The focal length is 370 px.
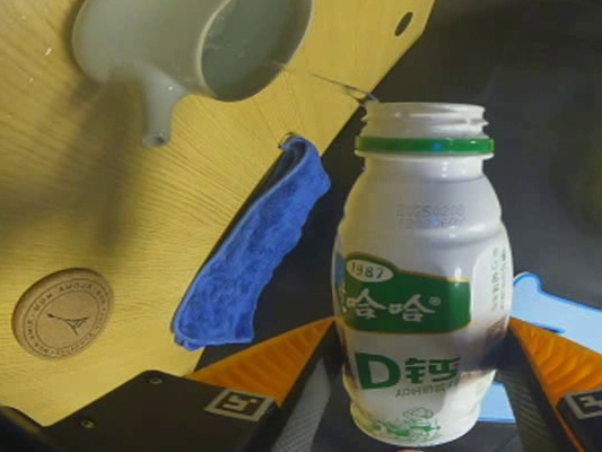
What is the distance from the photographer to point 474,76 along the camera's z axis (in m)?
0.51

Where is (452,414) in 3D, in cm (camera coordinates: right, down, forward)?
(5.1, 8.5, 11.3)

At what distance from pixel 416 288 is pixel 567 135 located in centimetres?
53.0

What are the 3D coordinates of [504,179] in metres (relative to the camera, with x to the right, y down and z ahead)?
(0.308, -0.080, 0.481)

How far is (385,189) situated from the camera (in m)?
0.10

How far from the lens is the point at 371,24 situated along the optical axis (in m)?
0.37

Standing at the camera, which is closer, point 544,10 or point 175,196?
point 175,196

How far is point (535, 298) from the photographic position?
483 mm

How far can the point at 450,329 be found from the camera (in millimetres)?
97

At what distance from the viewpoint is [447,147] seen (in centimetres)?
8.8

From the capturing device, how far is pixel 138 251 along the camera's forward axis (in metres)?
0.24

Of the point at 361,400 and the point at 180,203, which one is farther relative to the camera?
the point at 180,203

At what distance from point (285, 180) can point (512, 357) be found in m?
0.31

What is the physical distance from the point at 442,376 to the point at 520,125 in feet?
1.73

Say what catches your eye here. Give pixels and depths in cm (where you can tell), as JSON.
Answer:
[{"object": "teapot", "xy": [193, 37]}, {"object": "bottle", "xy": [422, 275], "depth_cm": 9.4}, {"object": "blue cloth", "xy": [250, 251]}, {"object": "tabletop", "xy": [31, 197]}, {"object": "round coaster", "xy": [62, 313]}]

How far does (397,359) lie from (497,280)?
4.4 centimetres

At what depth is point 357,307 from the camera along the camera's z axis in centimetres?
10.7

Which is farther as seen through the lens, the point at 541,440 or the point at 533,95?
the point at 533,95
